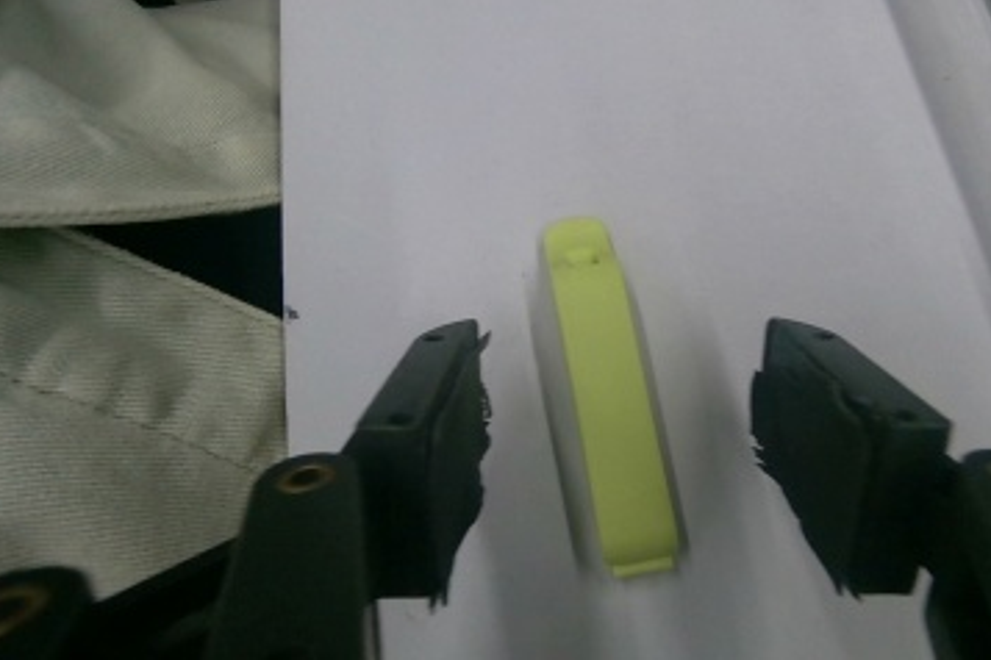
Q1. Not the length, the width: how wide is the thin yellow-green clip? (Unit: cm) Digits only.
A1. 1.3

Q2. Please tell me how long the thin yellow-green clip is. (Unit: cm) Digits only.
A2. 6.7

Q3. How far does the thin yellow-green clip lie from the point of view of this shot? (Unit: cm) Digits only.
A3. 11.0

